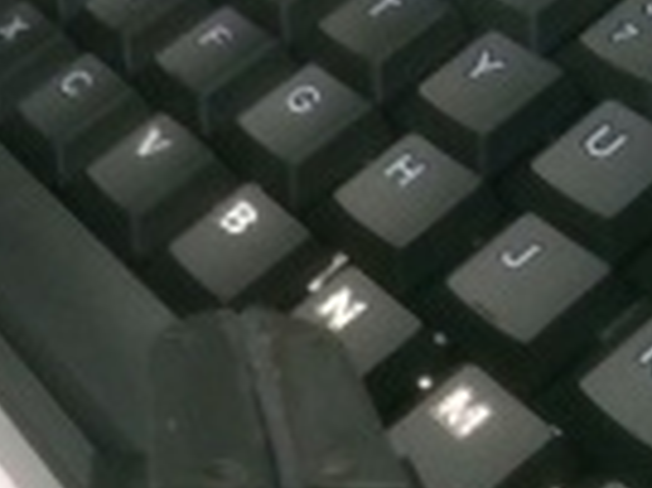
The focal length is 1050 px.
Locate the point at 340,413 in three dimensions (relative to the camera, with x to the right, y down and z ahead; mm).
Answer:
(1, 13, 83)

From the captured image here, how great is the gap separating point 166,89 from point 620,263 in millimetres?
66

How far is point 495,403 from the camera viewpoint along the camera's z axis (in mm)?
115

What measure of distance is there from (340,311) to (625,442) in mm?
33

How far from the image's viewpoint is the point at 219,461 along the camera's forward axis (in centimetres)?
7.6

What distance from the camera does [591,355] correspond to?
11.9cm

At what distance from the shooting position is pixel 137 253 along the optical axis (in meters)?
0.14

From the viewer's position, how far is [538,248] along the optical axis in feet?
0.41

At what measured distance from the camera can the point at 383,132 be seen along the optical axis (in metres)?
0.14

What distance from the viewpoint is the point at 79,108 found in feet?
0.49

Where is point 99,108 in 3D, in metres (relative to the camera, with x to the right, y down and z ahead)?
(-0.033, -0.019, 0.148)

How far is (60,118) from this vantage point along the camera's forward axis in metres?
0.15

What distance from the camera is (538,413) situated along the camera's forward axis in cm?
11.9

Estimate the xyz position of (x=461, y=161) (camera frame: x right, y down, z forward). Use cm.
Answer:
(1.6, -1.0, 14.0)

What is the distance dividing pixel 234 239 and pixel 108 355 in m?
0.02

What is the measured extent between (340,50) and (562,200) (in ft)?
0.13

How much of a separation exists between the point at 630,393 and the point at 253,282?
4.3 cm

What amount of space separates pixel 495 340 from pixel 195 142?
0.159ft
